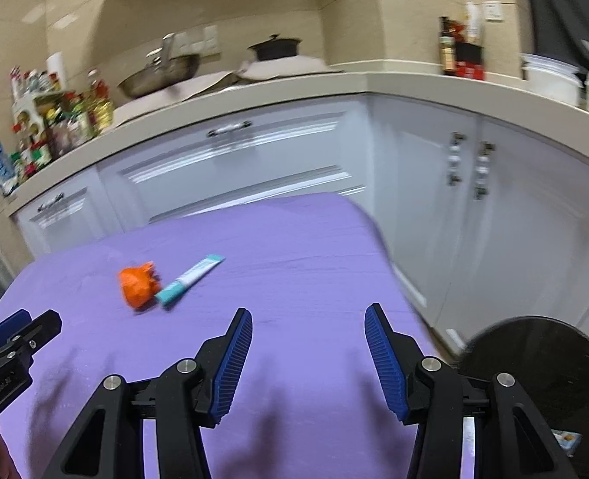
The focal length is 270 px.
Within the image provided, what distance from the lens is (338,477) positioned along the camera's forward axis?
0.107 meters

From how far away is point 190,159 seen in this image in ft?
2.190

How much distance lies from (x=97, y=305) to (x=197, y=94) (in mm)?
588

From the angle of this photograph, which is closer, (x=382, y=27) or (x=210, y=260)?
(x=210, y=260)

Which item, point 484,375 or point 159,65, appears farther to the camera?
point 159,65

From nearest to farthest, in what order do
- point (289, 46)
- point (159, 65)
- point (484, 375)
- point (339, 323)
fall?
point (339, 323) < point (484, 375) < point (159, 65) < point (289, 46)

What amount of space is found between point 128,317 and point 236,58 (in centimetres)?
118.2

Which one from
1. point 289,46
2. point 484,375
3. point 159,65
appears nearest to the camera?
point 484,375

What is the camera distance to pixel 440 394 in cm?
5.8

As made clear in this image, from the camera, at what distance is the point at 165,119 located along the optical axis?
0.576 m

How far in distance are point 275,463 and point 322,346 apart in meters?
0.095

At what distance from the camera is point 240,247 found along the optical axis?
31.4 cm

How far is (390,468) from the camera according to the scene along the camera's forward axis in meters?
0.105

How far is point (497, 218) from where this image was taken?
412 millimetres

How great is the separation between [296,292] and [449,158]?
43.6 centimetres

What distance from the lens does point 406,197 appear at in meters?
0.717

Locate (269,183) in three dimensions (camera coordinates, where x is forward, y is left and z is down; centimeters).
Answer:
(77.5, 7.4, -16.5)

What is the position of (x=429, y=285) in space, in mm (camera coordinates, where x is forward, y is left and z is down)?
(716, -401, 134)

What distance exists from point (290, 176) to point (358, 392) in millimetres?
693

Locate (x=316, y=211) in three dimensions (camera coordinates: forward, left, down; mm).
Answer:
(355, -30, -38)

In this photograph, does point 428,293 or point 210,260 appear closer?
point 210,260

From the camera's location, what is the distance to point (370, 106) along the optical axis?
0.722 metres

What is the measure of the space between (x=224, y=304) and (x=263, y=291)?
3.9 centimetres
